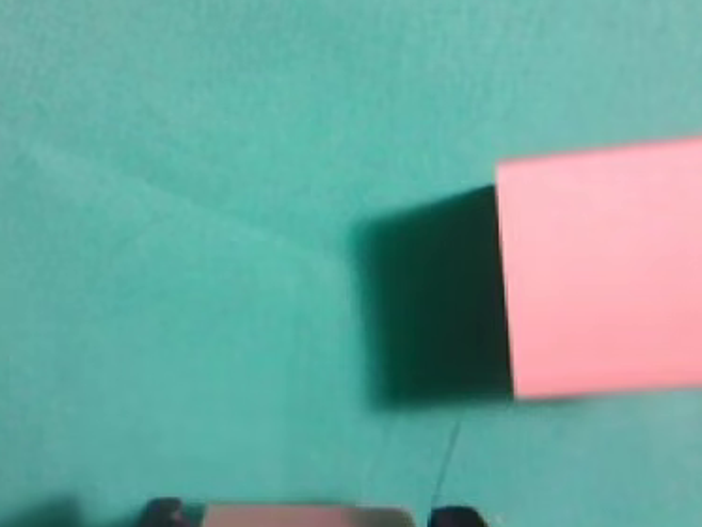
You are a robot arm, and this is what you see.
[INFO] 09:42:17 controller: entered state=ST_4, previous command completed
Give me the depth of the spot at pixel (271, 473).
Around 153 millimeters.

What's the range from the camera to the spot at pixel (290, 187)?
Close to 152 millimeters.

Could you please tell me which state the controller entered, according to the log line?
ST_4

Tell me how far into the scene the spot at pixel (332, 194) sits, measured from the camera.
I'd estimate 151 millimeters.

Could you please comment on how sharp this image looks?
The image is rather soft and slightly blurry.

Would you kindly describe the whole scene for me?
A pink, block-shaped object sits at the right side of a green surface, with a dark shadow to its left. Parts of what looks like the gripper, with dark tips, show along the bottom edge. The rest of the surface is mostly bare, with a few faint creases or lines.

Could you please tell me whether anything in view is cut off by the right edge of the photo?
Yes, a pink block is.

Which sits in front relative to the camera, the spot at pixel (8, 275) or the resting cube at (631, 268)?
The resting cube at (631, 268) is nearer the lens.

